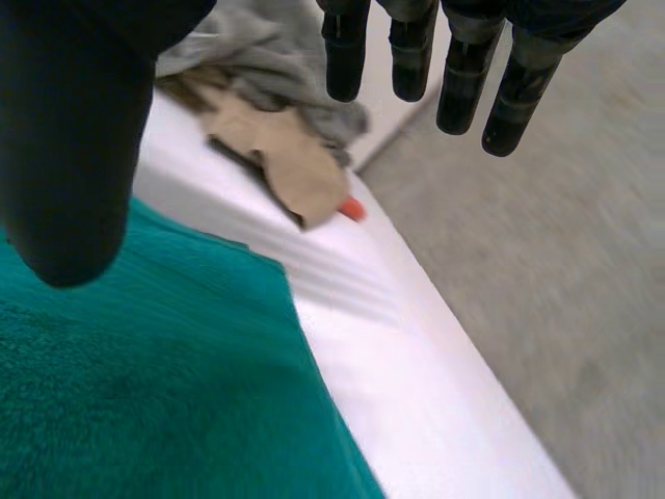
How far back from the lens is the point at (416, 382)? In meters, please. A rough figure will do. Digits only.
0.40

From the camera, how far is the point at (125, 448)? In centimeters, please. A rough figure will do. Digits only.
15

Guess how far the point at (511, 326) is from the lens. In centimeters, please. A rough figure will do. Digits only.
63

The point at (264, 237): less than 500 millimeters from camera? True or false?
True

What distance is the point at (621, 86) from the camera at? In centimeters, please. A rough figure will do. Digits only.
62

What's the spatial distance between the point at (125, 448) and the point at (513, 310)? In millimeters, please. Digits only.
600

